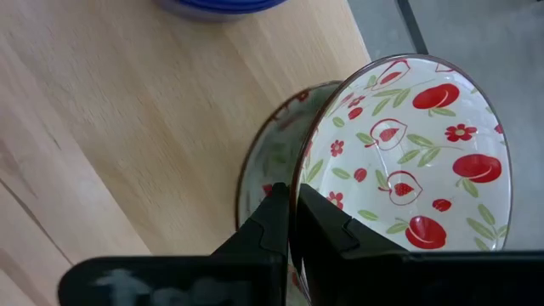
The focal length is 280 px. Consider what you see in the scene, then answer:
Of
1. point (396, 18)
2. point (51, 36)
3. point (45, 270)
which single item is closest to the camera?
point (51, 36)

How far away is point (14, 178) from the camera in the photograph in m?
0.258

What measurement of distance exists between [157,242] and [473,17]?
2293 mm

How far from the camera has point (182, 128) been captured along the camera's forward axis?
169 mm

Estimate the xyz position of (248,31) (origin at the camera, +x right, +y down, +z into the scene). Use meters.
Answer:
(-0.014, -0.079, 0.179)

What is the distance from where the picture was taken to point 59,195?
271mm

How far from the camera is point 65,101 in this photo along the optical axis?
148mm

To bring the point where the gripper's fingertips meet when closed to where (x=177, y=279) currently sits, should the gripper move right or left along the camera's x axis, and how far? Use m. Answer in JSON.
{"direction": "left", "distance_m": 0.022}

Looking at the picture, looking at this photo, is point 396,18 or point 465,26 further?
point 465,26

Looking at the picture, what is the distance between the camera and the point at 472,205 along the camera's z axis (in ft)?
0.479

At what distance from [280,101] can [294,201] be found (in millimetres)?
108

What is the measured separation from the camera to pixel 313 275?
0.270 ft

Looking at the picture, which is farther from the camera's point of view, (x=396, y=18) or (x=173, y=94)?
(x=396, y=18)

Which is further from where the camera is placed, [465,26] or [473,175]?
[465,26]

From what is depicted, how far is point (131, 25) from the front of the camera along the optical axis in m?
0.156

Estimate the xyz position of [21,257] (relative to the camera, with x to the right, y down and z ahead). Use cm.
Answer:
(-23.8, 10.0, 26.2)

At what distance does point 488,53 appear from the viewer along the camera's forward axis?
1.832 metres

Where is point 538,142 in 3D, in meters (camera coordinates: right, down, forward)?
(2.079, -0.086, 2.116)

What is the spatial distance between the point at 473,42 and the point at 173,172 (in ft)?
7.343

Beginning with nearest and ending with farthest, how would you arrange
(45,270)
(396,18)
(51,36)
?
(51,36) < (45,270) < (396,18)

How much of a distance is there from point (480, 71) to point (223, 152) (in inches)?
88.52

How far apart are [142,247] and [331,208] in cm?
28.2

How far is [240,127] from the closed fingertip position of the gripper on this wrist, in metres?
0.086

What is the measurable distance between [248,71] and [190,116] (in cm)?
4.7

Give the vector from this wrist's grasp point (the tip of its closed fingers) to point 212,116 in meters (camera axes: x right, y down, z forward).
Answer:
(-0.047, -0.042, 0.066)

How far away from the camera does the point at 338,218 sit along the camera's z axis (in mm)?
77

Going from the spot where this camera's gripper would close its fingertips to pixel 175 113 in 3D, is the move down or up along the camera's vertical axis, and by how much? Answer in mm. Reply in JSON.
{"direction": "up", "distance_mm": 43}
